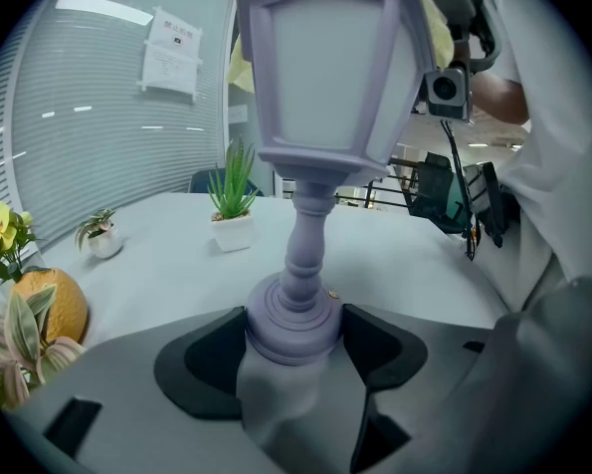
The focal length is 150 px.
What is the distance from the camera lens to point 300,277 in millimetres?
70

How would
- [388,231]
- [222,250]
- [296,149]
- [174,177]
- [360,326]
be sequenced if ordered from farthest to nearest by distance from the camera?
[174,177]
[388,231]
[222,250]
[360,326]
[296,149]

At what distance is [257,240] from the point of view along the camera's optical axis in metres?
0.218

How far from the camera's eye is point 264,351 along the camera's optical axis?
80 mm

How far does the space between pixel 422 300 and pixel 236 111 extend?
7.079 ft

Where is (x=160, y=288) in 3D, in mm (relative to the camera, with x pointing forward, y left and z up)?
(124, 144, -56)

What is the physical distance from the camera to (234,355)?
6.6 centimetres

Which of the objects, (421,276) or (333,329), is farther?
(421,276)

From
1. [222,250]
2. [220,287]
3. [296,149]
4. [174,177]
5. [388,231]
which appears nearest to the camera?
[296,149]

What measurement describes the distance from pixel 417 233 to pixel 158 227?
1.747 feet

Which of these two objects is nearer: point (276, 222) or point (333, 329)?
point (333, 329)

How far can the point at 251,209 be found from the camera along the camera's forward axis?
0.335 meters

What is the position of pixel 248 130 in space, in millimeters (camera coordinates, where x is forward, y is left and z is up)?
(1520, 576, 1273)

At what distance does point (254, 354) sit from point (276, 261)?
4.22 inches

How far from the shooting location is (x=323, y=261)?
0.586 feet

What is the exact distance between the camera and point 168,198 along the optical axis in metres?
0.442

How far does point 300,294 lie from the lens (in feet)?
0.242

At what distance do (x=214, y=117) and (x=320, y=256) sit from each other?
113.7cm

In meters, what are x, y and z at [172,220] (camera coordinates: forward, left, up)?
(0.275, 0.273, 0.035)

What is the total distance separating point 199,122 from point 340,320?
1.070m

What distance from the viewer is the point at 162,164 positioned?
525 mm

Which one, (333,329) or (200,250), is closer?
(333,329)

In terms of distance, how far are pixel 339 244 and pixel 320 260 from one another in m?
0.155
